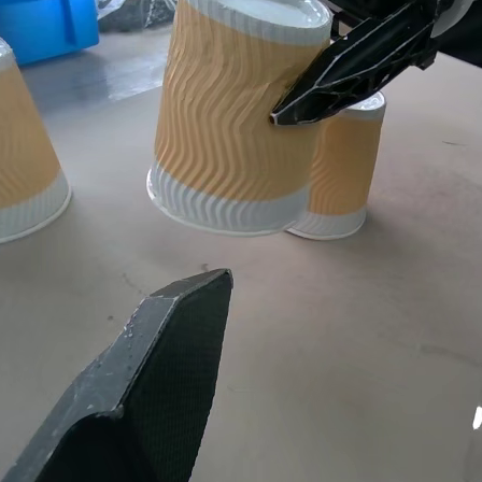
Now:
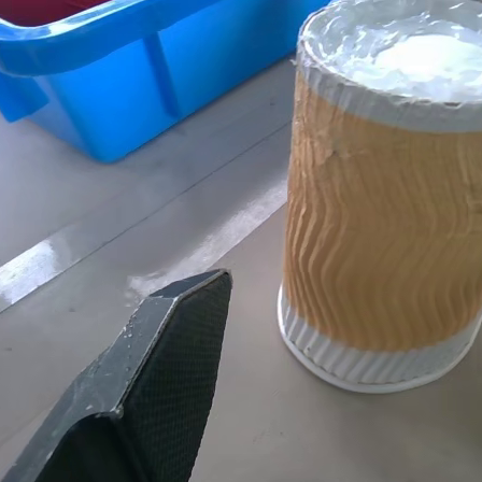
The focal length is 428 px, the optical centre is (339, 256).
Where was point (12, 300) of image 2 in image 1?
out of view
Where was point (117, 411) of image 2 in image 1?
on the gripper
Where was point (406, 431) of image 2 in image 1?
out of view
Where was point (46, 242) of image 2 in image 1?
out of view
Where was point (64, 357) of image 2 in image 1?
out of view
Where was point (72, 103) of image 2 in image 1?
out of view
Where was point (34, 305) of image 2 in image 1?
out of view
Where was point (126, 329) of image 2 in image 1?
on the gripper
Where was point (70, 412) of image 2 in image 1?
on the gripper
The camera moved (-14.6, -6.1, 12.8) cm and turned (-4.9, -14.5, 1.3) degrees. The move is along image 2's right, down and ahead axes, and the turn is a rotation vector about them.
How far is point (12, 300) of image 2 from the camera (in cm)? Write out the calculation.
Match in image 1: out of view, so can't triangulate
Depth by eye ≈ 13.6 cm
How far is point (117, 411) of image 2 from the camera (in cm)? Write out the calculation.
Match in image 1: it moves with the camera, so can't triangulate
Depth by eye ≈ 5.6 cm
